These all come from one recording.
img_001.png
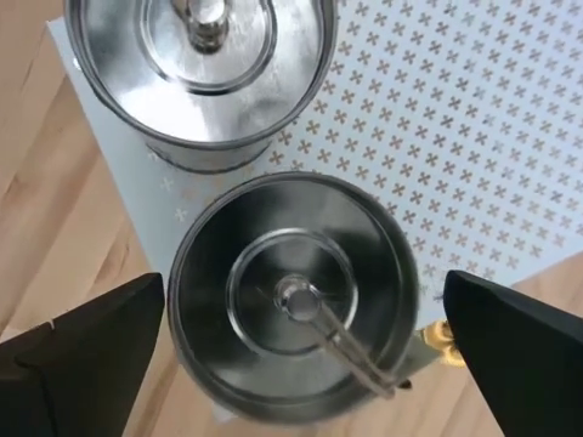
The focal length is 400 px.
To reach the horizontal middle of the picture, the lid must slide right.
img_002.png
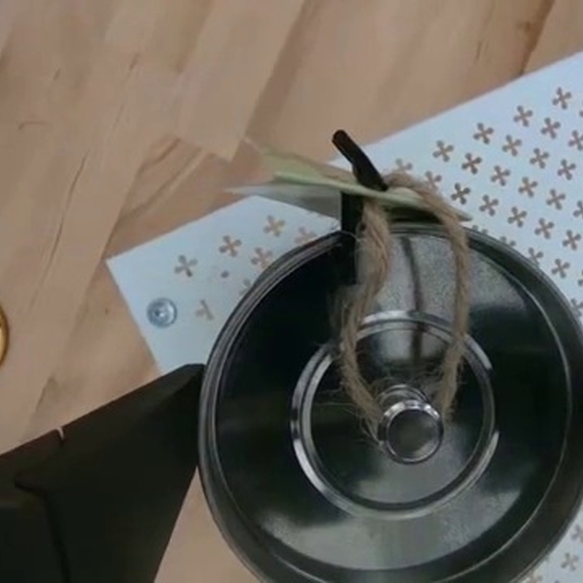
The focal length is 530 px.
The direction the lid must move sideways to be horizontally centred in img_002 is left.
